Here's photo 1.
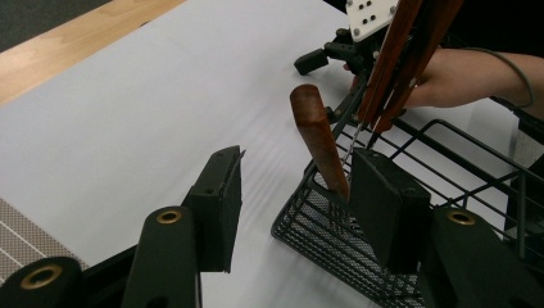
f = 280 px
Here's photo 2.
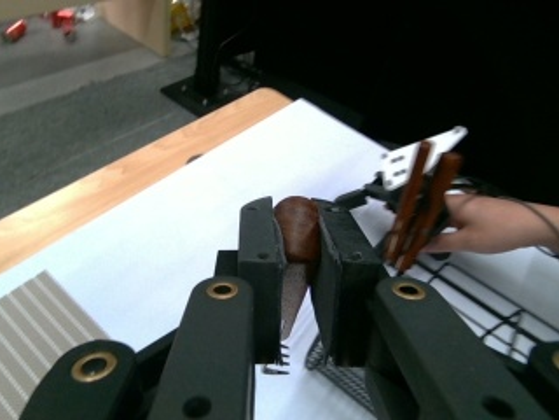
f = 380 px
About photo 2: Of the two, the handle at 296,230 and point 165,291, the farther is point 165,291.
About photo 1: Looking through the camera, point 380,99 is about 176 millimetres away.
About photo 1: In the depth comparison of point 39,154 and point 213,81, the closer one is point 39,154.
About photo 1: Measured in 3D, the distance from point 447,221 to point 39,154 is 312 millimetres.
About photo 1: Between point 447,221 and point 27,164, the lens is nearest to point 447,221.
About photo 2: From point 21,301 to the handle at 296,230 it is 360 millimetres.
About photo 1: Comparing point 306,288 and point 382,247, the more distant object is point 306,288.
